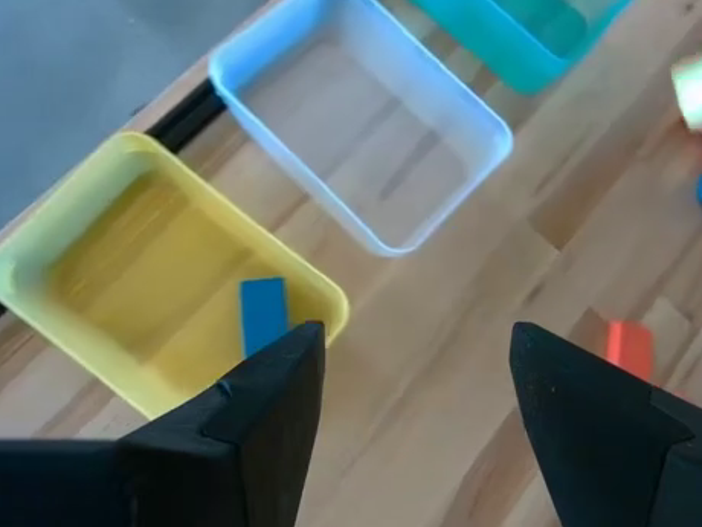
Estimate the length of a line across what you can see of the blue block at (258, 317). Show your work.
Physical span ~ 3.1 cm
Endpoints: (240, 319), (287, 315)
Span in pixels = sqrt((287 - 240)**2 + (319 - 315)**2) = 47 px
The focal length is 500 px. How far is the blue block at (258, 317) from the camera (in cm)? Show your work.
Depth = focal length * physical span / span in pixels = 500 * 3.1 / 47 = 33.0 cm
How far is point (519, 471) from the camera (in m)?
0.36
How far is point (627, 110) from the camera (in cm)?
43.5
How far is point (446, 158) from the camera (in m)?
0.40
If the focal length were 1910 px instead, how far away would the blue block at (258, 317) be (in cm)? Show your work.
Depth = focal length * physical span / span in pixels = 1910 * 3.1 / 47 = 126.0 cm
